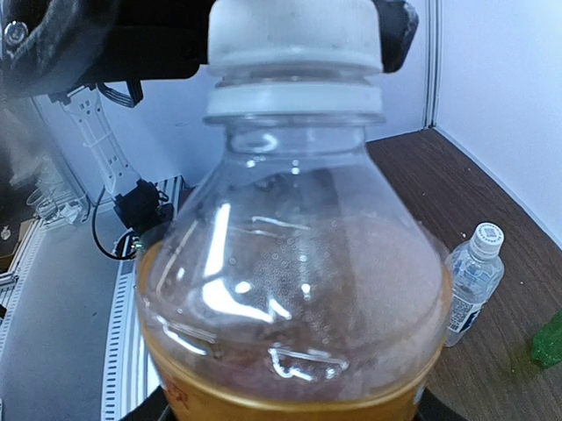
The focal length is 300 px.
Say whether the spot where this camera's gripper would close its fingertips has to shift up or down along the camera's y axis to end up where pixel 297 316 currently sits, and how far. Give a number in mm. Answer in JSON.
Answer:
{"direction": "up", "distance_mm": 34}

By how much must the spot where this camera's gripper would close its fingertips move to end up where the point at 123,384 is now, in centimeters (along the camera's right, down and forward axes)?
(-25.2, 21.8, 26.6)

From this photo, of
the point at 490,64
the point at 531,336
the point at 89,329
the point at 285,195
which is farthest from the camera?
the point at 490,64

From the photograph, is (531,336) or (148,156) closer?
(531,336)

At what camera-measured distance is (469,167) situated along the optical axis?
59.9 centimetres

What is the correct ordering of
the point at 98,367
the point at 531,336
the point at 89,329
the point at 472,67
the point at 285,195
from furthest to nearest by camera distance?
the point at 472,67 > the point at 89,329 > the point at 98,367 > the point at 531,336 > the point at 285,195

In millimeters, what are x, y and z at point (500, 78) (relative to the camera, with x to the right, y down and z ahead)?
(455, -276, 476)

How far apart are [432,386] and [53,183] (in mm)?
1121

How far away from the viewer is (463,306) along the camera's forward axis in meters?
0.261

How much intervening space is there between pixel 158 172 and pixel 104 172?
0.307 metres

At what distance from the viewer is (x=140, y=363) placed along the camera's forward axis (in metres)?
0.386

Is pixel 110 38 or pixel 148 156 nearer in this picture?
pixel 110 38

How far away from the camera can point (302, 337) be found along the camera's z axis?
0.052 metres

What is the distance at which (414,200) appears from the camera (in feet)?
1.810

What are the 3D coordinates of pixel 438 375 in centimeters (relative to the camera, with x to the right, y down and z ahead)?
(19.9, 21.8, 31.0)

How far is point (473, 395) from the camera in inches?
10.90

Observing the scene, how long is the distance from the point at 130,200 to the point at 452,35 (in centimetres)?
80.4

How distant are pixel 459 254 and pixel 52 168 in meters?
1.186

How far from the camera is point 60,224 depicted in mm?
691

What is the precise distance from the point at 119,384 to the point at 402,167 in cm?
69.5

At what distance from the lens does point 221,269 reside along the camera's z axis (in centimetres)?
5.9

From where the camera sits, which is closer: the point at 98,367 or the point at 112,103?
the point at 98,367

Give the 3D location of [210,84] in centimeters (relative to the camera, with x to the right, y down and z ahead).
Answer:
(-17.0, -28.1, 62.2)

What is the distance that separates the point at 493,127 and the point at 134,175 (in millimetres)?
747

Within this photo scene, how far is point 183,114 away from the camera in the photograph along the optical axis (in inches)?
25.64

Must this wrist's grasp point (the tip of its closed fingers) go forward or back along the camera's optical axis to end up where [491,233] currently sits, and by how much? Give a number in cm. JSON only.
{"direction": "forward", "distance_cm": 13.6}

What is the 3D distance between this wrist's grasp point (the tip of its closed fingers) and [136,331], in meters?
0.446
